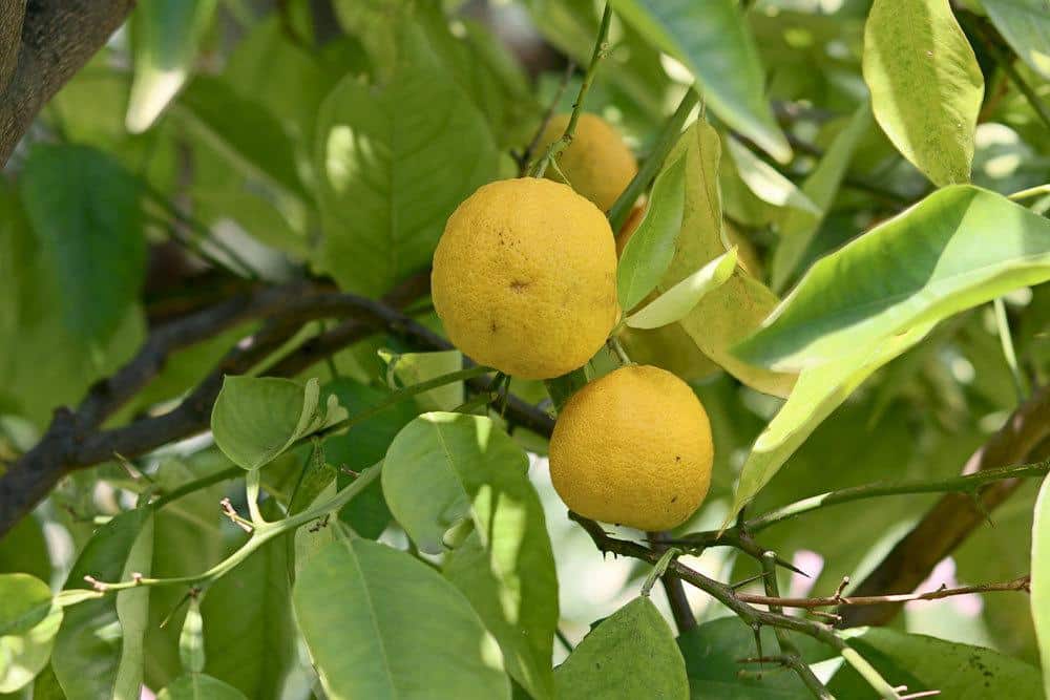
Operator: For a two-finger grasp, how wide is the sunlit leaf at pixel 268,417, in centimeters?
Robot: 3 cm wide.
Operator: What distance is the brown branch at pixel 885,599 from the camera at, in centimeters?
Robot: Estimated at 61 cm.
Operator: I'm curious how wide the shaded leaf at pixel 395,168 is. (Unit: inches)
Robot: About 3 in, judging by the image.
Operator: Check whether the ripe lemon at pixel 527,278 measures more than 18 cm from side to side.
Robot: No
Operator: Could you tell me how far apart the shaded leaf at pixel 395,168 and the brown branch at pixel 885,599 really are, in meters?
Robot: That's roughly 0.35 m.
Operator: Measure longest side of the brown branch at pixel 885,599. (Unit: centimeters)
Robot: close to 10 cm
